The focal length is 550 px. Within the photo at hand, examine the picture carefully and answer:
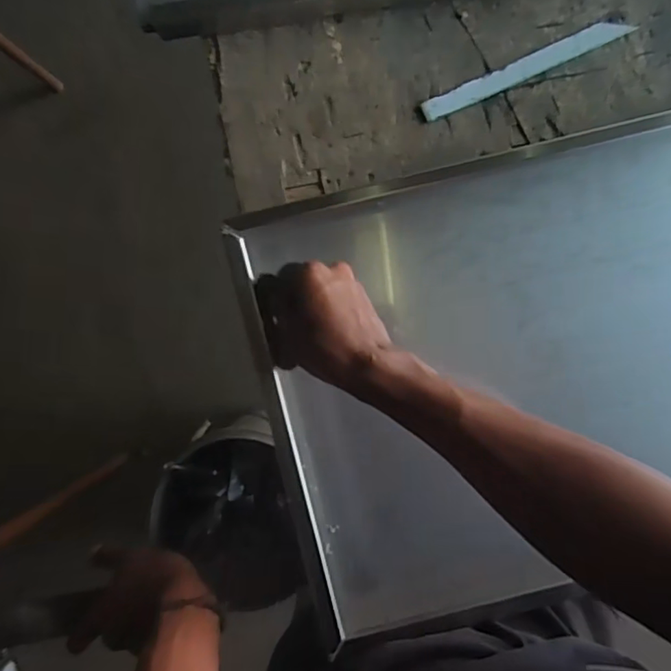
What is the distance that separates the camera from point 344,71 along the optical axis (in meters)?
0.518

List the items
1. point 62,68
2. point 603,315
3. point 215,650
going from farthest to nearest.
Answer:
point 62,68, point 603,315, point 215,650

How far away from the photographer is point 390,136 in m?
0.520

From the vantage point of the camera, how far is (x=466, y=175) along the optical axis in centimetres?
50.7

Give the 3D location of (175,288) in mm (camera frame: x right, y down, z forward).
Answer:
(-406, -121, 1423)

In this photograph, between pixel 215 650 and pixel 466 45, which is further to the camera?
pixel 466 45

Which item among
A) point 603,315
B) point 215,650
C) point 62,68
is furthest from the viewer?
point 62,68

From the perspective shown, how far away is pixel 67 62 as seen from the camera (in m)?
1.345

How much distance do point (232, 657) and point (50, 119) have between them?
1.213m

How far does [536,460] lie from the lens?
32.5 cm

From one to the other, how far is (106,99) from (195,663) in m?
1.314

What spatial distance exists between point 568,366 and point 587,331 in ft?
0.128

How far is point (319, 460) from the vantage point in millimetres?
543

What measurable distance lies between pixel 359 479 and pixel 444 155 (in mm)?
325

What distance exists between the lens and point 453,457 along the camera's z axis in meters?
0.362

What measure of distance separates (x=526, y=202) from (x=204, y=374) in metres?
1.099

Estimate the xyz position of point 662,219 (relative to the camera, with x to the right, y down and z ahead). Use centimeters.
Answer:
(31.8, -11.3, 51.1)

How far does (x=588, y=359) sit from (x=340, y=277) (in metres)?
0.266

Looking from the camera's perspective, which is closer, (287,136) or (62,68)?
(287,136)

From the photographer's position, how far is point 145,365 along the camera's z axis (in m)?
1.420

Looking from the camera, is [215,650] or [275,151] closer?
[215,650]

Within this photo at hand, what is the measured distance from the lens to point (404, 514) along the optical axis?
0.522 m

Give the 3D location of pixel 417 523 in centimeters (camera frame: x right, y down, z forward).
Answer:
(7.8, 17.8, 51.8)
